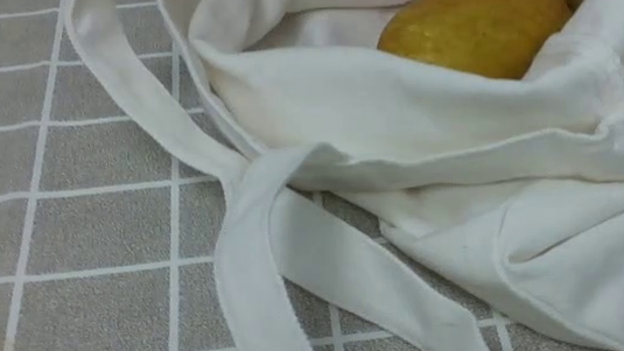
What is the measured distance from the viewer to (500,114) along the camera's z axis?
0.255 meters

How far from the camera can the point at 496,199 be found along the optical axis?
0.900 ft

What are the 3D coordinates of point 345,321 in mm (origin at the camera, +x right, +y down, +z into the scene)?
(10, 41, 297)

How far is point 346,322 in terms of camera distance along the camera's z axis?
0.297 metres

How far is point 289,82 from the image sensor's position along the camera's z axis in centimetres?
28.7

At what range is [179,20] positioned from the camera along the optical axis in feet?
1.103

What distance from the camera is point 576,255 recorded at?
259mm

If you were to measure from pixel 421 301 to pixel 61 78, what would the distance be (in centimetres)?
17.4

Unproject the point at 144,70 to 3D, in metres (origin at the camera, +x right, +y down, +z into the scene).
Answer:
(-0.055, -0.035, 0.350)

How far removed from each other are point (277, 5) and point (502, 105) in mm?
136

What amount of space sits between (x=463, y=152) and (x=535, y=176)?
0.067 ft

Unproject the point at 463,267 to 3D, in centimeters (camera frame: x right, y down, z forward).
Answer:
(3.9, 2.4, 26.7)

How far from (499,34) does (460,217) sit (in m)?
0.060

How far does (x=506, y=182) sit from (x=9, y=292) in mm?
147

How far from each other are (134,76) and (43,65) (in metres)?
0.062

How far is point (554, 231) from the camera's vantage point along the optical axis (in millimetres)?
262

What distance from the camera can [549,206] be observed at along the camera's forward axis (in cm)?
26.4

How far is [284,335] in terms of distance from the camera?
0.260 m
